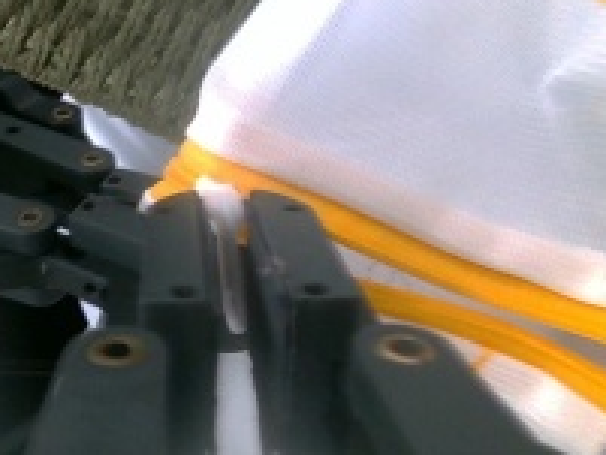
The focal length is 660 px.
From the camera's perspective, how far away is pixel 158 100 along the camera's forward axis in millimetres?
243

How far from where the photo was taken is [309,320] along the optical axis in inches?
2.94

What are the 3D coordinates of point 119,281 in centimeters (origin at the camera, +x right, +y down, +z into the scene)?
(-3.5, 1.0, 12.2)

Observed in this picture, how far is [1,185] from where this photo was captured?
0.464ft

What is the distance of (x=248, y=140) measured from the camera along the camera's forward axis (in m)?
0.123

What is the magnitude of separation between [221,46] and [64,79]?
60mm

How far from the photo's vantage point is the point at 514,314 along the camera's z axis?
12.5 centimetres

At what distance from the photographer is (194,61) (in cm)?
24.3

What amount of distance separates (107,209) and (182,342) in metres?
0.059

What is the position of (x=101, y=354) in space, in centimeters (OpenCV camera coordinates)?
(-2.1, 1.4, 6.8)

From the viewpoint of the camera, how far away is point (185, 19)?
23.6cm

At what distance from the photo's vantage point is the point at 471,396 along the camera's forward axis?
0.066 m

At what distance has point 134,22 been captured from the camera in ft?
0.750

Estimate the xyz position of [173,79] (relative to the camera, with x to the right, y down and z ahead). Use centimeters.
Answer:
(-4.9, -5.6, 24.2)
